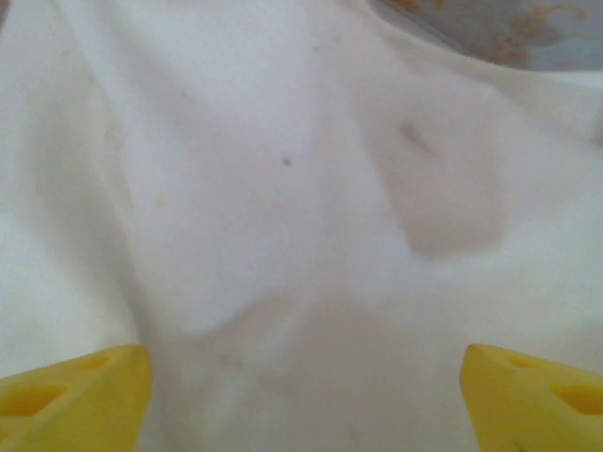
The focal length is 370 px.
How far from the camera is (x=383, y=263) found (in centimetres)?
12.3

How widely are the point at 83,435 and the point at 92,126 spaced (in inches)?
4.03

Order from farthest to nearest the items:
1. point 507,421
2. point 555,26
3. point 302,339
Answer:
point 555,26, point 302,339, point 507,421

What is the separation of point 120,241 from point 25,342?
1.61 inches

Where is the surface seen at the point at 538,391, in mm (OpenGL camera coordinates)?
(43, -31, -67)

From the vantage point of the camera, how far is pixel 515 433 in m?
0.072

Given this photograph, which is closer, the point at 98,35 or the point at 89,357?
the point at 89,357

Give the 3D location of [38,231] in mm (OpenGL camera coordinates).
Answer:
(-87, -3, -119)

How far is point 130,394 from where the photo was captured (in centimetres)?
8.4

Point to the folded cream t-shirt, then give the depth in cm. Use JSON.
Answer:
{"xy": [283, 188], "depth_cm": 12.6}

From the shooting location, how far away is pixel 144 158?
0.414 feet

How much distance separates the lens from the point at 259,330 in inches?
4.57

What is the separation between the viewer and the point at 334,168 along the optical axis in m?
0.129

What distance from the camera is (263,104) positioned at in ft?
0.439

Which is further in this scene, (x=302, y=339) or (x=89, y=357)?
(x=302, y=339)

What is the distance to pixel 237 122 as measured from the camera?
0.433 ft

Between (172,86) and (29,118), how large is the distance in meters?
0.052

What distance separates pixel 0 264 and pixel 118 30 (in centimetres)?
9.3
